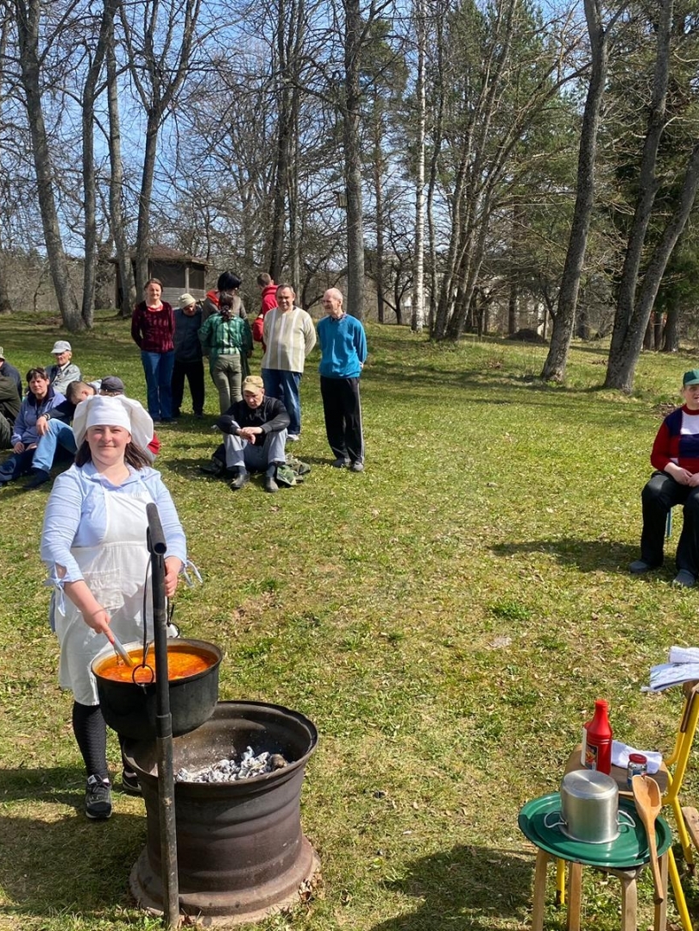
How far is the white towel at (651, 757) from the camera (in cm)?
331.8
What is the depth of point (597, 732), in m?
3.07
